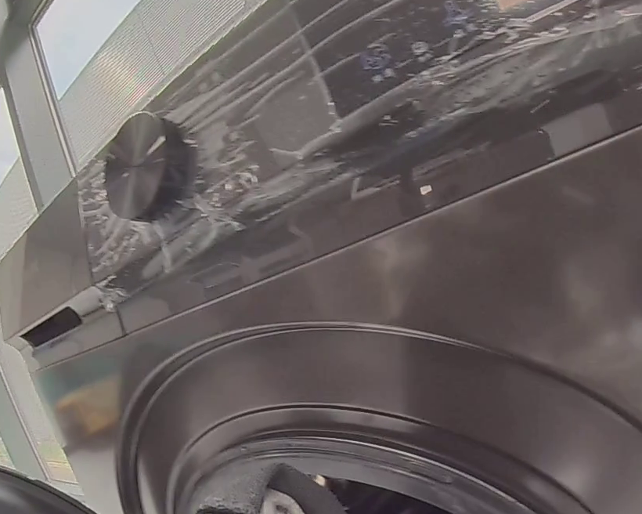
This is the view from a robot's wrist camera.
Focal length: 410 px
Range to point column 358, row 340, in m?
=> 0.179 m
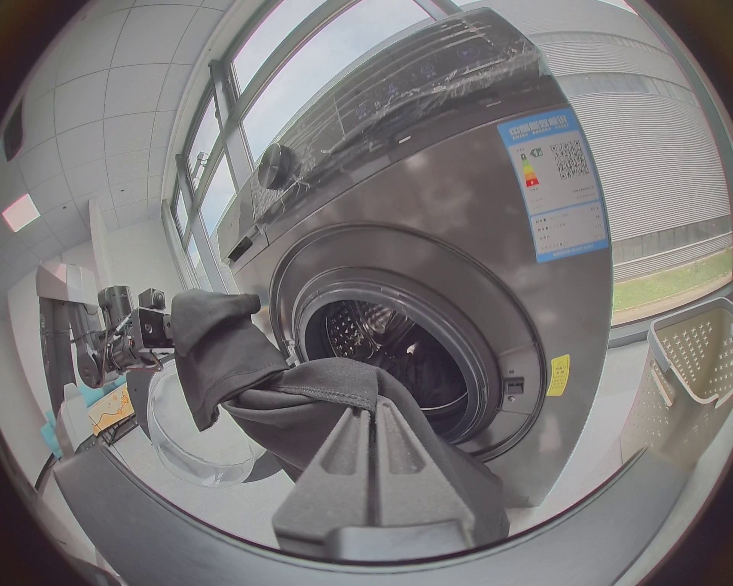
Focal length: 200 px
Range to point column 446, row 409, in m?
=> 0.309 m
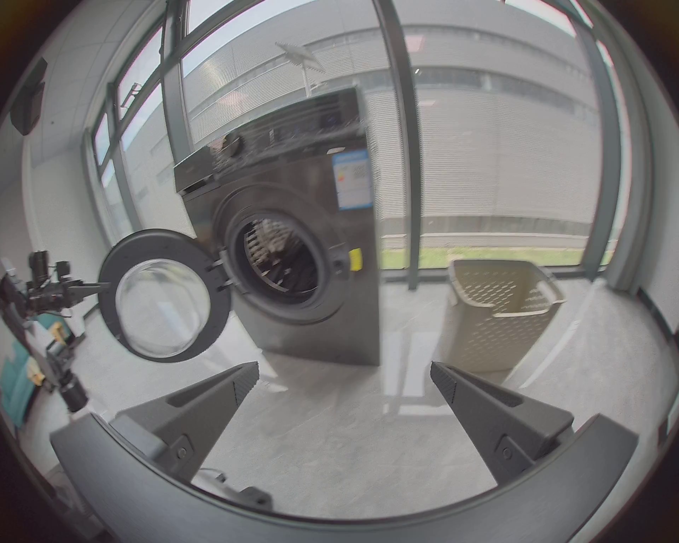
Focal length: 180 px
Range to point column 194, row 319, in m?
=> 0.487 m
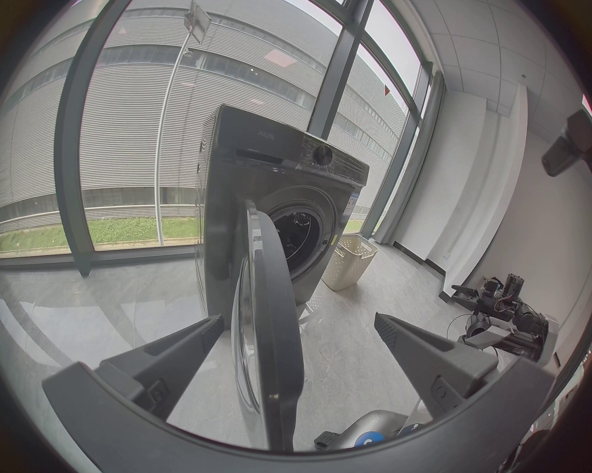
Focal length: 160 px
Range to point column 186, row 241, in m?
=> 0.957 m
